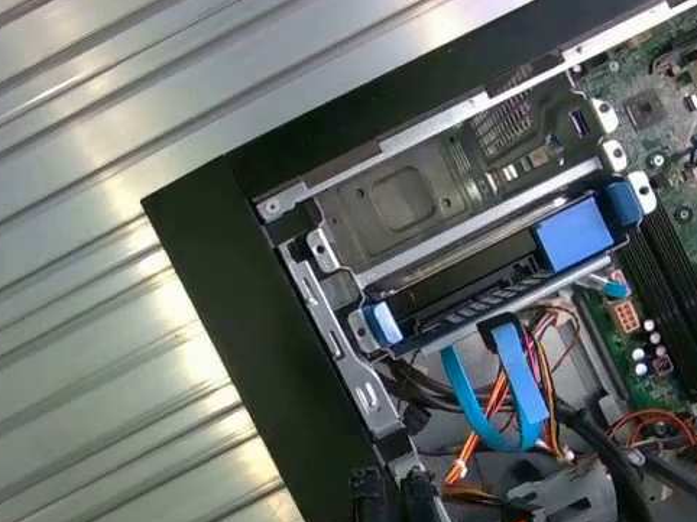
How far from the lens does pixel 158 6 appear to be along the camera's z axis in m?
0.384

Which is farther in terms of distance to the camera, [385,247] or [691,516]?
[385,247]

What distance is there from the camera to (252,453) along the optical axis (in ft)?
1.266

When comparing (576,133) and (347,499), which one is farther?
(576,133)

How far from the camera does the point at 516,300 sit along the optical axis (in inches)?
9.26

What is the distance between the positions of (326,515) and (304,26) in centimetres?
30.8

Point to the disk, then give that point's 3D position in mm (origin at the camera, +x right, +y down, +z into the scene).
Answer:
[492, 274], at (58, 5, 232)

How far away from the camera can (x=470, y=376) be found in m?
0.381

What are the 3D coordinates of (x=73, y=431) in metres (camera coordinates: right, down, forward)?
(-0.188, 0.116, 0.383)

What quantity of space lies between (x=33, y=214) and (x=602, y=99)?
15.18 inches

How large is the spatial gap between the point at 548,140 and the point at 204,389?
266mm

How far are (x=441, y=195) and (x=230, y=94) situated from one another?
0.157 metres

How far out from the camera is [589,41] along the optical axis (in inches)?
8.59

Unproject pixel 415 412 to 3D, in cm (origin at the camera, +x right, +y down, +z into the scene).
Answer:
(3.8, 8.5, 31.9)

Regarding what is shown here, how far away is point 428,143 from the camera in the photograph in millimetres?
387

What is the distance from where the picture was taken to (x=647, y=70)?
374mm

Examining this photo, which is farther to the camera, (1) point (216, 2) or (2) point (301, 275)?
(1) point (216, 2)

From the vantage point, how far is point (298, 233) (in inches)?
8.46
